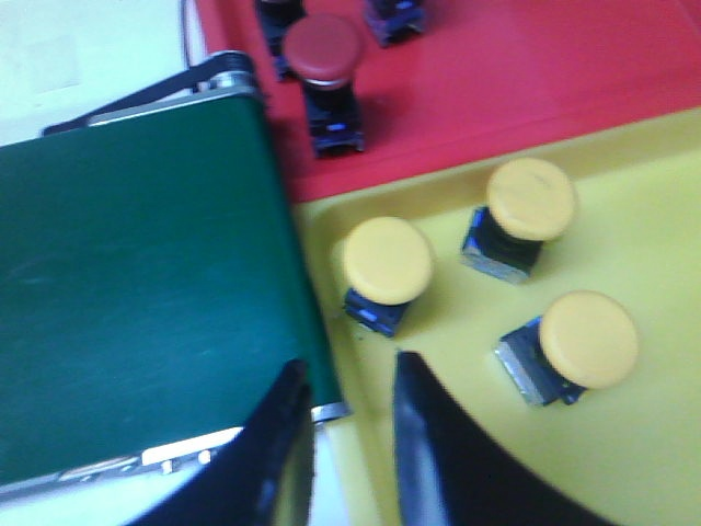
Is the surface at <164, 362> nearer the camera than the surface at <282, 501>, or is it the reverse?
The surface at <282, 501> is closer to the camera.
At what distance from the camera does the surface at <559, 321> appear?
I'd say 212 millimeters.
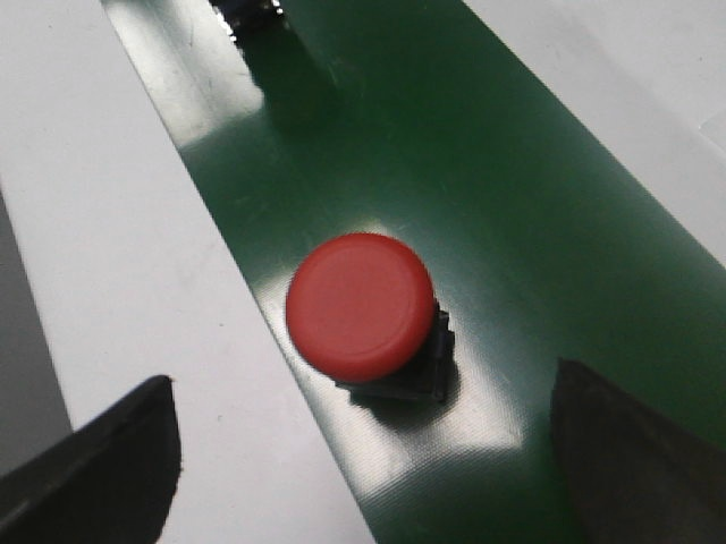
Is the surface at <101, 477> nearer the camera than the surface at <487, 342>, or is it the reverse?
The surface at <101, 477> is closer to the camera.
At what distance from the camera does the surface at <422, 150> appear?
I'd say 233 millimeters.
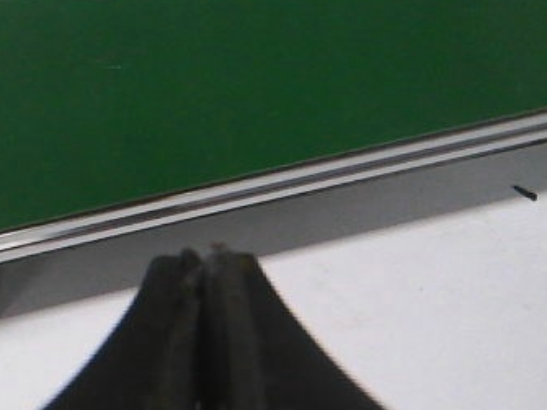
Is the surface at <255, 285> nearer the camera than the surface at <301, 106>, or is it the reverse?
The surface at <255, 285> is closer to the camera.
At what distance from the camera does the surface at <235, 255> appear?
I'd say 116 millimeters.
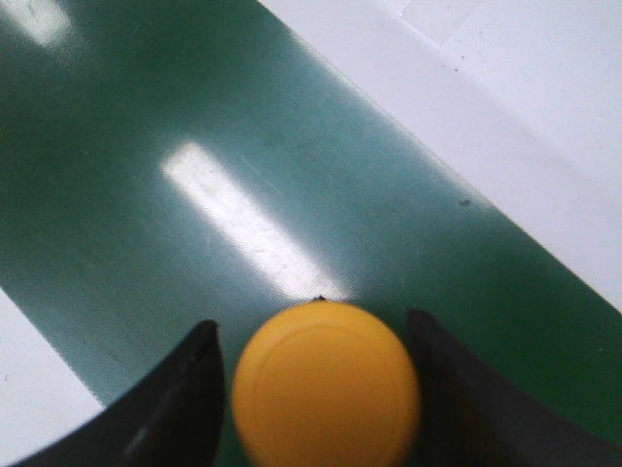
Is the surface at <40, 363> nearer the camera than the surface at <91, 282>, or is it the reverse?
The surface at <91, 282> is closer to the camera.
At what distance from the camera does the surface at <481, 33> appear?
I'd say 271 millimeters.
